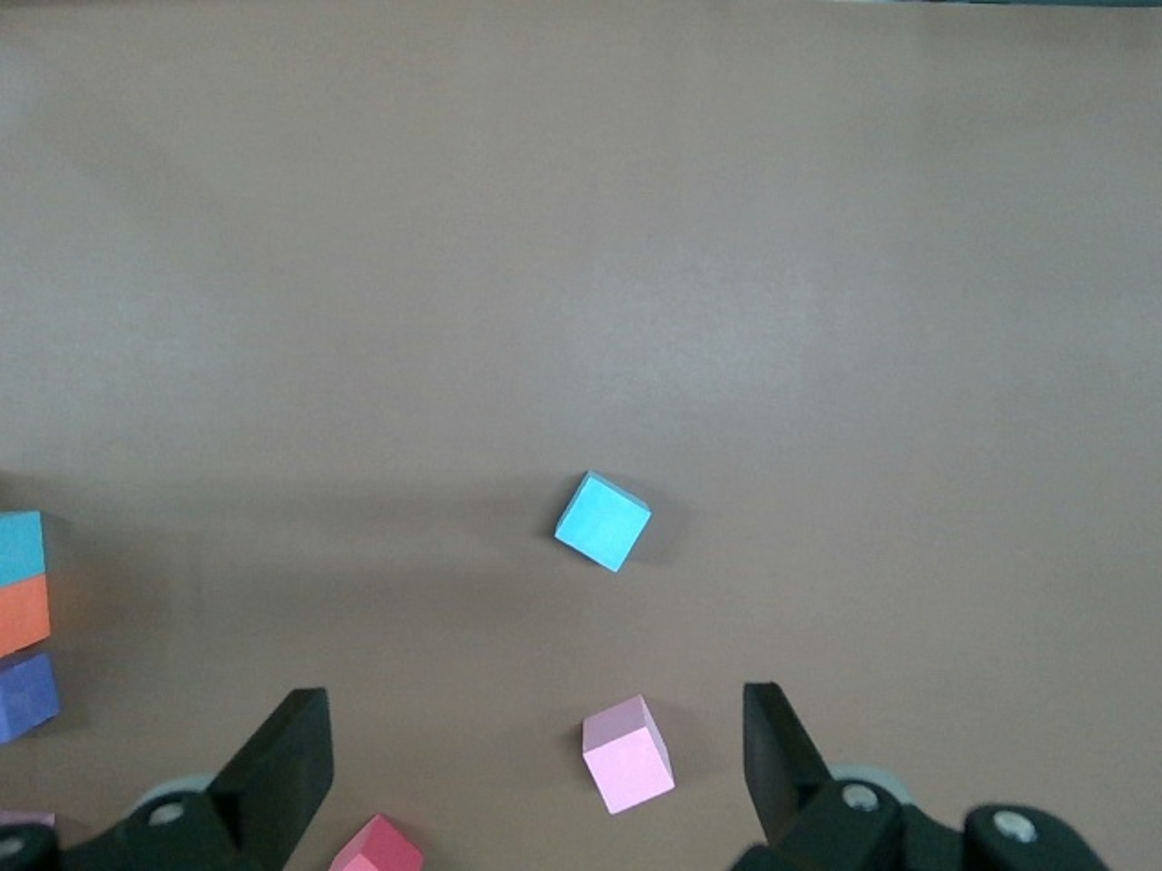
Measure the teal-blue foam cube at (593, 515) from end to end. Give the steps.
Real size ≈ 6.3 cm
Edges: (569, 502), (635, 540)
Size in the image = √((635 − 569)² + (540 − 502)²) = 76 px
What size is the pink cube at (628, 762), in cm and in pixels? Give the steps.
Real size ≈ 8.0 cm
Edges: (606, 711), (645, 799)
Size in the image = √((645 − 606)² + (799 − 711)²) = 96 px
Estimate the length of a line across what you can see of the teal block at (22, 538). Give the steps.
Real size ≈ 5.9 cm
Edges: (22, 512), (22, 579)
Size in the image = 579 − 512 = 67 px
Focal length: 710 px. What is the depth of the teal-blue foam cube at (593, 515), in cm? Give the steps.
Depth = focal length × real size / size in the image = 710 × 6.3 / 76 = 58.9 cm
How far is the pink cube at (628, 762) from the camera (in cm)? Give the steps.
Depth = focal length × real size / size in the image = 710 × 8.0 / 96 = 59.2 cm
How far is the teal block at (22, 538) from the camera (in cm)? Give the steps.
Depth = focal length × real size / size in the image = 710 × 5.9 / 67 = 62.5 cm
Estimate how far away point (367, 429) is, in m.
0.637
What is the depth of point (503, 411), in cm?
63.6
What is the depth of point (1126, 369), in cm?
63.3
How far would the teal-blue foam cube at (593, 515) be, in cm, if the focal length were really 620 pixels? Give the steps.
Depth = focal length × real size / size in the image = 620 × 6.3 / 76 = 51.4 cm
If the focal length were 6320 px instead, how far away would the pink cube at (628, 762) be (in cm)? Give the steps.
Depth = focal length × real size / size in the image = 6320 × 8.0 / 96 = 526.7 cm
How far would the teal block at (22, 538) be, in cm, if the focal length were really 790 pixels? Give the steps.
Depth = focal length × real size / size in the image = 790 × 5.9 / 67 = 69.6 cm
